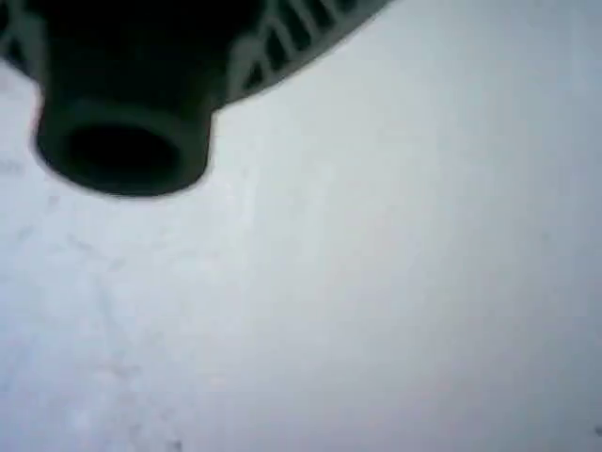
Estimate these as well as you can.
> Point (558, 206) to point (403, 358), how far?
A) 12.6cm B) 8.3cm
A)
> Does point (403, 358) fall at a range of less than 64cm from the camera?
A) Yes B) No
A)
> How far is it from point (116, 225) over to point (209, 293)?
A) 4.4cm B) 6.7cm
B)
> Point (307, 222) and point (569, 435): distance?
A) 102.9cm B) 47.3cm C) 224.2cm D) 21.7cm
D)
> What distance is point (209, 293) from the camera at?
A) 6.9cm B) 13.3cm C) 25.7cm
C)
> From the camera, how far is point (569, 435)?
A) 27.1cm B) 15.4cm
A)
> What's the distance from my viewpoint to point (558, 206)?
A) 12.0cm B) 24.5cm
B)
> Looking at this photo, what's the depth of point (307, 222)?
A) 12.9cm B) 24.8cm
B)
